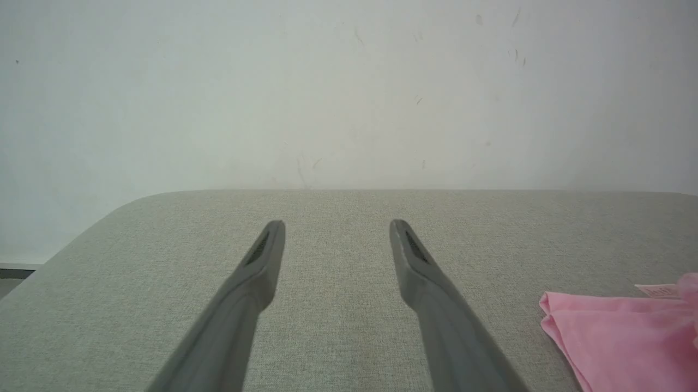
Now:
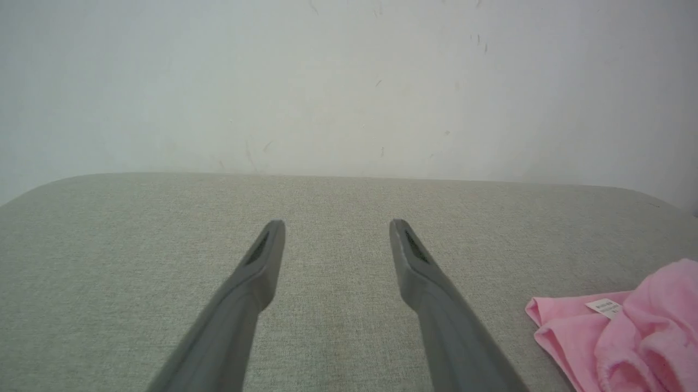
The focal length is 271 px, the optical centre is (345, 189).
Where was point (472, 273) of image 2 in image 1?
[523, 276]
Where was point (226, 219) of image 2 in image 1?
[293, 228]
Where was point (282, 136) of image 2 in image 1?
[329, 153]
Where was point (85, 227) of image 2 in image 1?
[178, 236]
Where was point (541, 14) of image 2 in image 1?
[578, 25]
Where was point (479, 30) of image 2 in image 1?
[515, 45]
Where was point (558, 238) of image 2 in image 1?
[609, 244]
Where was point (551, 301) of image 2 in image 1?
[603, 301]
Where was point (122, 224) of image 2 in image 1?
[207, 233]
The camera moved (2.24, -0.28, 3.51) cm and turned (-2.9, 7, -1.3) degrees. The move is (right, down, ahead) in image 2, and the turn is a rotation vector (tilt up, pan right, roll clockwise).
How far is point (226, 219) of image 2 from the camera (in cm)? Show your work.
Same point in image 1: (293, 228)
Lens distortion: small
Corrected for the turn = (293, 228) rotated by (2.9, -7, 1.3) degrees = (257, 213)
Disparity in x = 257 - 226 = 31 px
Pixels from centre = 257 - 345 = -88 px
Depth = (focal length × move right - pixels from centre × move ahead) / disparity = (271 × 2.24 - (-88) × 3.51) / 31 = (607.04 - (-308.88)) / 31 = 915.92 / 31 = 29.5 cm
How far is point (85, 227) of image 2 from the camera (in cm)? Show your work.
Same point in image 1: (178, 236)
Lens distortion: too large to triangulate
Estimated depth ≈ 26.9 cm
